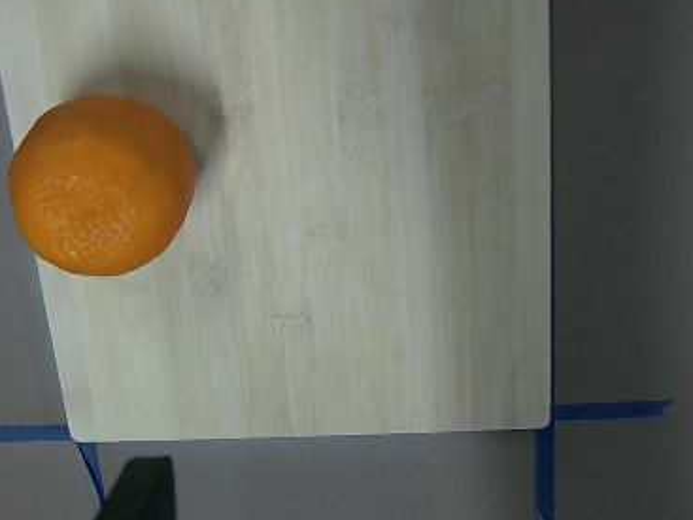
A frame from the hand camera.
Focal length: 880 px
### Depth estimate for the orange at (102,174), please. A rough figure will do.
33 cm

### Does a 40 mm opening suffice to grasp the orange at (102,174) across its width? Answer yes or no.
no

